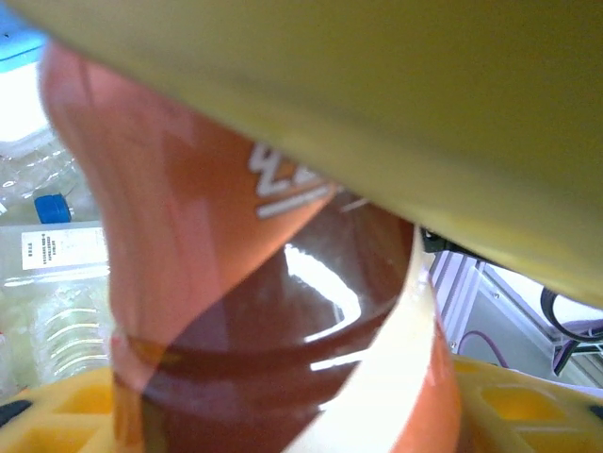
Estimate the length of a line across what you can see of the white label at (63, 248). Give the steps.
Physical size ~ 3.2 cm
Opposite edges: (62, 230), (65, 265)
Size in pixels = sqrt((65 - 62)**2 + (265 - 230)**2) = 35 px
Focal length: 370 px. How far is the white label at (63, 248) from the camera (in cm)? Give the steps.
Distance = focal length * physical size / size in pixels = 370 * 3.2 / 35 = 33.8 cm
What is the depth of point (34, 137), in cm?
36.5
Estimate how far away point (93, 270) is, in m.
0.331
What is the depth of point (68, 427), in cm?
6.2
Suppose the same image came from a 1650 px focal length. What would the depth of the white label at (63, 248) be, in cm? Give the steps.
Distance = focal length * physical size / size in pixels = 1650 * 3.2 / 35 = 150.9 cm
